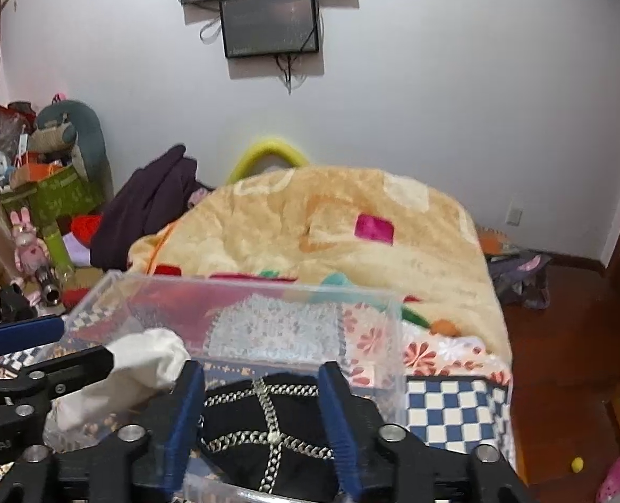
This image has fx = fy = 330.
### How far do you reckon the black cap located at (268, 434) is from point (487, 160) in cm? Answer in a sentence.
Taking depth into account, the black cap located at (268, 434) and point (487, 160) are 163.1 cm apart.

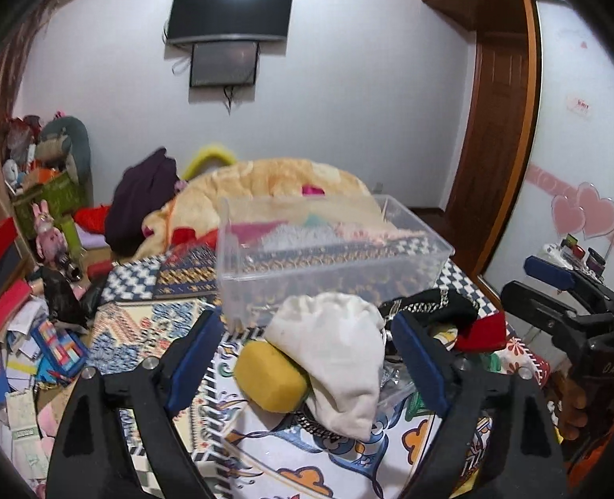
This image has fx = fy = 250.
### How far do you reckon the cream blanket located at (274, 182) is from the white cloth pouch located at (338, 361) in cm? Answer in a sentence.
Taking depth into account, the cream blanket located at (274, 182) and the white cloth pouch located at (338, 361) are 73.8 cm apart.

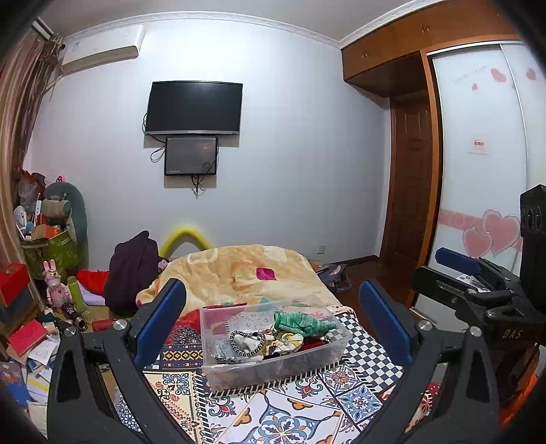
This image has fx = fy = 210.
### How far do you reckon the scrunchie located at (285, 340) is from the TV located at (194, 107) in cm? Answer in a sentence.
Taking depth into account, the scrunchie located at (285, 340) and the TV located at (194, 107) are 157.5 cm apart.

